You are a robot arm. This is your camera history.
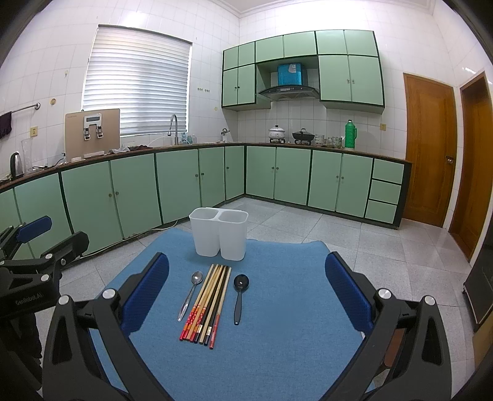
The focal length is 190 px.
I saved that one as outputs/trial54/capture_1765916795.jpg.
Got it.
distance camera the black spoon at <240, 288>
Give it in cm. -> From where the picture was taken, the black spoon at <240, 288> is about 39 cm away.
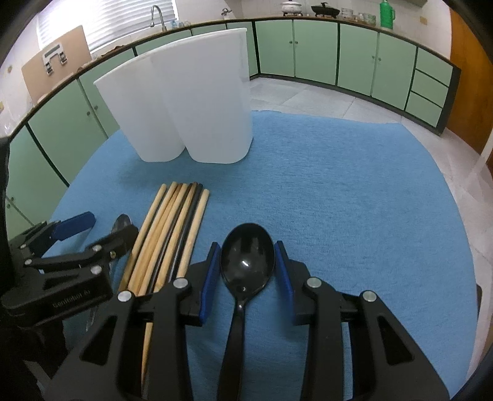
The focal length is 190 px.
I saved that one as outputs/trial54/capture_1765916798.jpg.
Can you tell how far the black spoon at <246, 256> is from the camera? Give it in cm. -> The distance between the lens and the black spoon at <246, 256> is 12 cm.
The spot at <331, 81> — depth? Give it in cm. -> The estimated depth of the spot at <331, 81> from the camera is 146 cm.
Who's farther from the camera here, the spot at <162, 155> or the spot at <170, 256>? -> Comparing how far the spot at <162, 155> and the spot at <170, 256> are from the camera, the farther is the spot at <162, 155>.
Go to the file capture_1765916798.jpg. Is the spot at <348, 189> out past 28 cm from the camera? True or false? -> false
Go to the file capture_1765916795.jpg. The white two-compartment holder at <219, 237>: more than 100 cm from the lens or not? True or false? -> false
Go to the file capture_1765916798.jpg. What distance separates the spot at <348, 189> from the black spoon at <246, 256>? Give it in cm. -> The vector from the spot at <348, 189> to the black spoon at <246, 256> has a length of 11 cm.
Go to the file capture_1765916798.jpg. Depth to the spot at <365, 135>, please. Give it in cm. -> The spot at <365, 135> appears at a camera distance of 20 cm.
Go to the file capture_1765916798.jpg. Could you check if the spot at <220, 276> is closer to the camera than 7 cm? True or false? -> false
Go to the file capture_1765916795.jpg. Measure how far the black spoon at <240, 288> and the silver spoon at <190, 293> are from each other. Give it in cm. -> The black spoon at <240, 288> and the silver spoon at <190, 293> sit about 11 cm from each other.
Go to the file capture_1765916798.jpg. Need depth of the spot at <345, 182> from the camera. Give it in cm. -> The range from the camera to the spot at <345, 182> is 16 cm.
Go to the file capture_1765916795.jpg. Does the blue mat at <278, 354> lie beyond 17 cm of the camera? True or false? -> true
